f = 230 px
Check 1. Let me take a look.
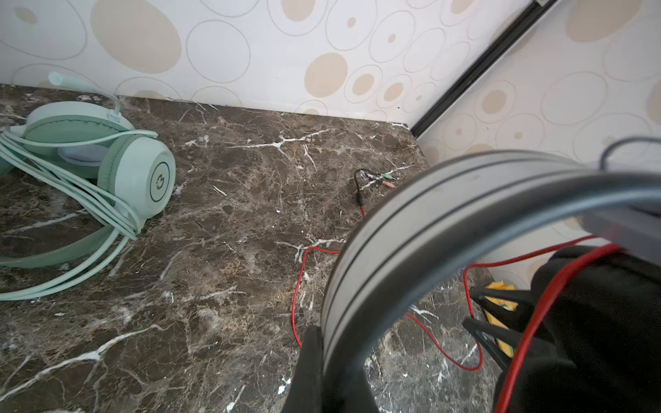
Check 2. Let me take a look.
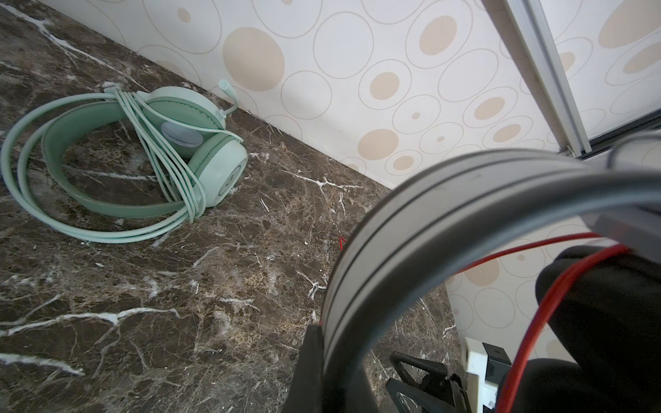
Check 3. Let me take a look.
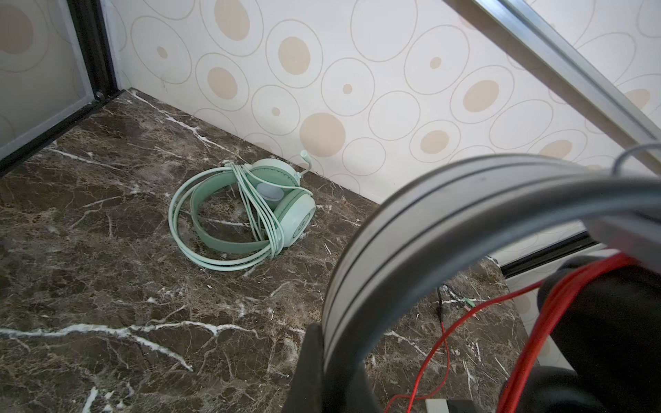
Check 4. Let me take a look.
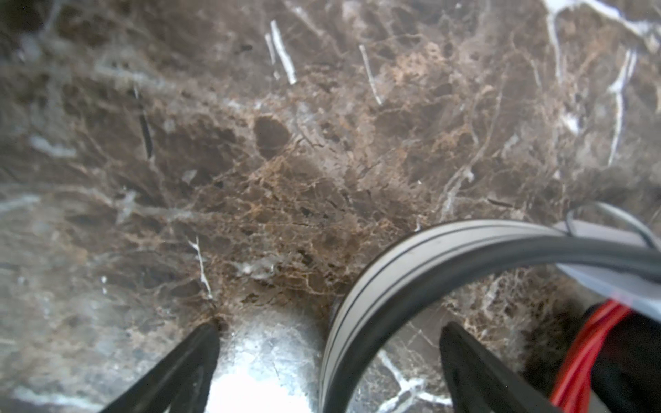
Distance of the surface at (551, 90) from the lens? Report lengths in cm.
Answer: Approximately 13.5 cm.
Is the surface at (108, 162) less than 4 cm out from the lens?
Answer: No
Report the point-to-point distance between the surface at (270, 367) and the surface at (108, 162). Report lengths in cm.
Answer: Somewhere around 10.6 cm.
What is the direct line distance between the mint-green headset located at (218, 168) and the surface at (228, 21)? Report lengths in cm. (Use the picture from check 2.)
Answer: I'd say 23.3 cm.
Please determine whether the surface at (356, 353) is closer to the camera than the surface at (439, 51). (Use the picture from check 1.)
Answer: Yes
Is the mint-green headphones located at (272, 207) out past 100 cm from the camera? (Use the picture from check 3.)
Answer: No
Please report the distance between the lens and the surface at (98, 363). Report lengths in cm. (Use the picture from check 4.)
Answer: Maybe 9.3 cm.
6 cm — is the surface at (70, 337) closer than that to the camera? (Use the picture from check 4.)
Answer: No
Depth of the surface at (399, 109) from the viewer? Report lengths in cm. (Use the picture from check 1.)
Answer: I'd say 72.0 cm.
